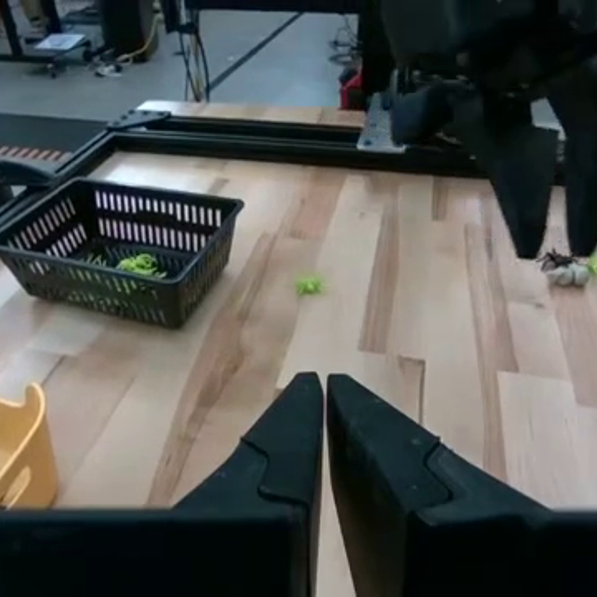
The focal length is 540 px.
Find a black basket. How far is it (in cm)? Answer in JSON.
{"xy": [101, 223], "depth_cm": 45.2}
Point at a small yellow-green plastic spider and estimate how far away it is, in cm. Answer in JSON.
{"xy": [309, 282], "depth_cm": 40.8}
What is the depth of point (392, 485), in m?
0.07
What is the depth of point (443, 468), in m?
0.07
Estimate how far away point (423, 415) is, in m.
0.31
